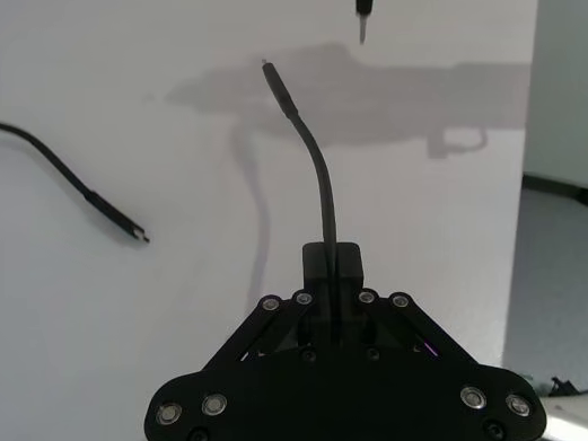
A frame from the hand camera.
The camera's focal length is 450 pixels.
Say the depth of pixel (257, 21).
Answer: 33.3 cm
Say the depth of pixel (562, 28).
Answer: 84.4 cm
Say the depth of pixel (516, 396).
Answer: 10.4 cm
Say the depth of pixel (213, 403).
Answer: 10.5 cm
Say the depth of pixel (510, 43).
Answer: 31.3 cm
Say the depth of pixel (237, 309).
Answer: 20.6 cm
